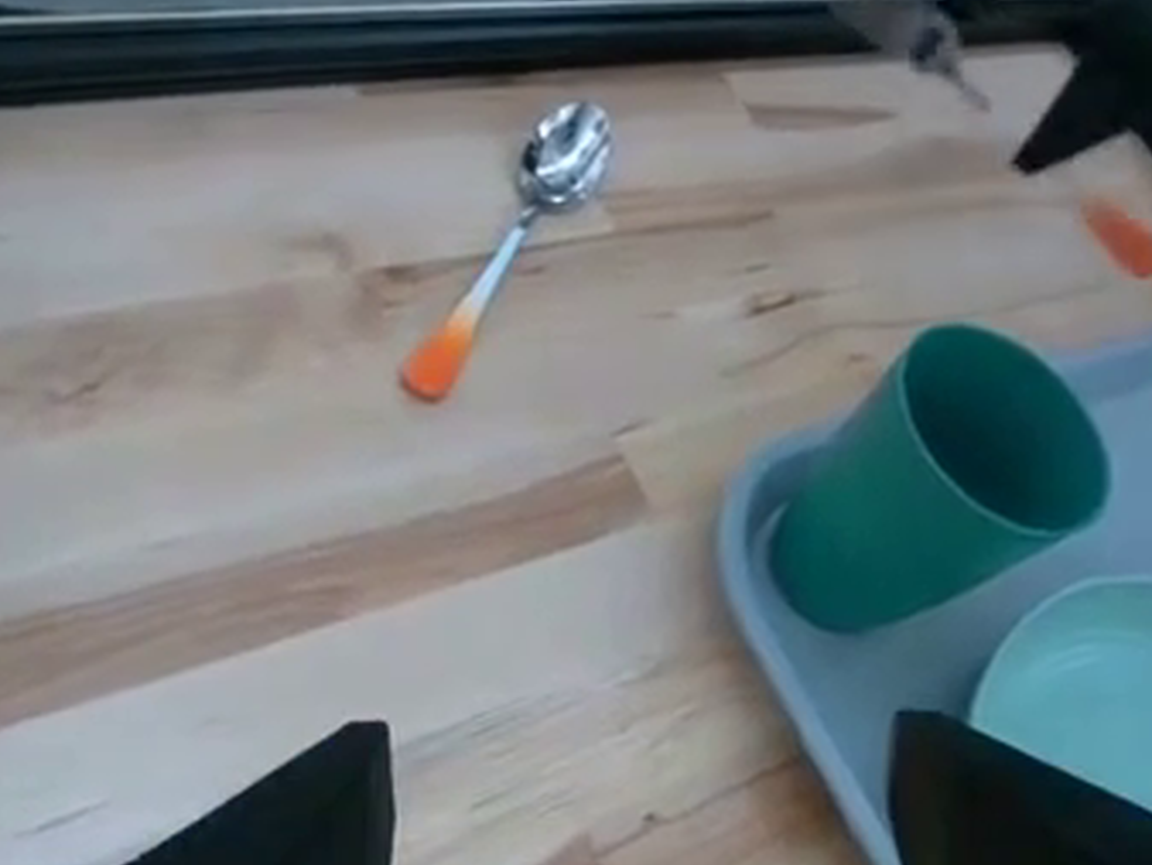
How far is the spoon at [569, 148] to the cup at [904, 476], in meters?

0.225 meters

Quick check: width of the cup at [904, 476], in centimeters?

6.9 centimeters

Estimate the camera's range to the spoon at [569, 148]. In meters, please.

0.467 meters

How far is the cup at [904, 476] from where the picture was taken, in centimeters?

33.0 centimeters

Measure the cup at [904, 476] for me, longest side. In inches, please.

4.5 inches

